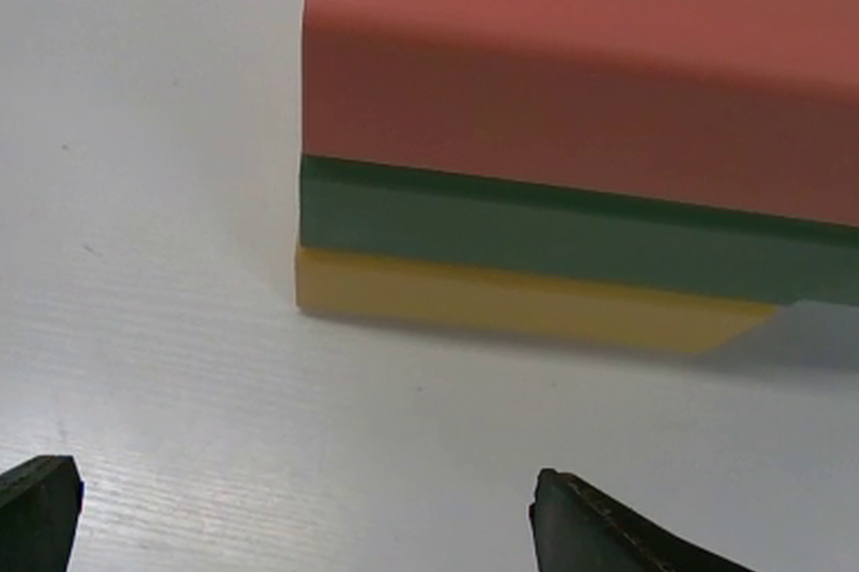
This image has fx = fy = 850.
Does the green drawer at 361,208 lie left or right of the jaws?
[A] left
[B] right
[B]
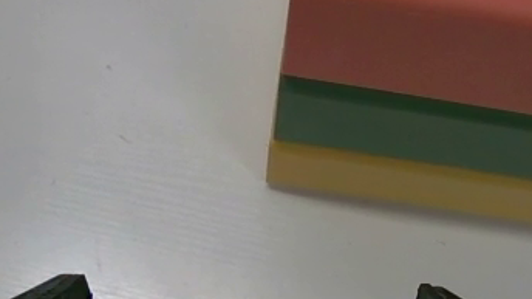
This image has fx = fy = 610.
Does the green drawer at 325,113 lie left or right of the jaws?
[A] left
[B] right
[B]
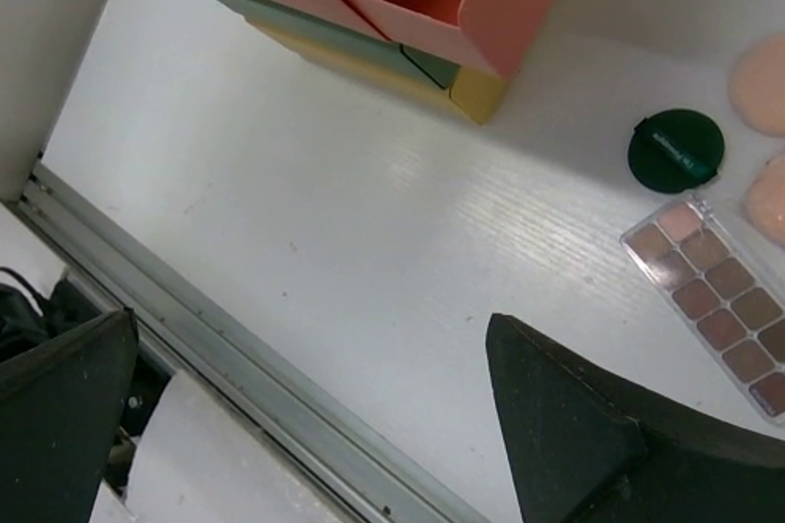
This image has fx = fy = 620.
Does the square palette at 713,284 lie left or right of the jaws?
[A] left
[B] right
[B]
